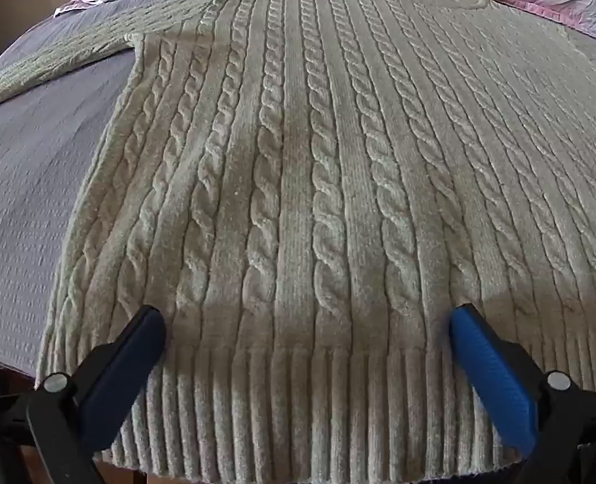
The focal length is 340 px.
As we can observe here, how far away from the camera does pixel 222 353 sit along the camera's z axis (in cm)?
10.6

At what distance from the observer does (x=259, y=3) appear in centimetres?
26.8

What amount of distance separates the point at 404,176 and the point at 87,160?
17.0 centimetres

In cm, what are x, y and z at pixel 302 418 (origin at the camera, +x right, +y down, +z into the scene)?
(0.1, 5.4, 9.6)

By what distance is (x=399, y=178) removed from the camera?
14.5 centimetres

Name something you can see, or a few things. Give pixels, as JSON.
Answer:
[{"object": "beige cable-knit sweater", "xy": [338, 165]}]

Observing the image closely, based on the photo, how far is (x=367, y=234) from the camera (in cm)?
13.0

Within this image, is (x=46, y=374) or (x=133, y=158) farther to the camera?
(x=133, y=158)

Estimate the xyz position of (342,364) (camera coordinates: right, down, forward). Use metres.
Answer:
(0.014, 0.039, 0.104)

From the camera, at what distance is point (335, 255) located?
12.5 centimetres

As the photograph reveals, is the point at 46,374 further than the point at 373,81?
No

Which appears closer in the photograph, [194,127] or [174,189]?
[174,189]

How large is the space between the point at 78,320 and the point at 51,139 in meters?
0.143

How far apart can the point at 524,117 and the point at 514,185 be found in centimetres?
7.3

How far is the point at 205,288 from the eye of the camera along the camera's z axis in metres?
0.121

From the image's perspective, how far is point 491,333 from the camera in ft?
0.291

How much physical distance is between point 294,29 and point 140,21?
17.0 centimetres

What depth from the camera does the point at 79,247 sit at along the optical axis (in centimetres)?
12.4
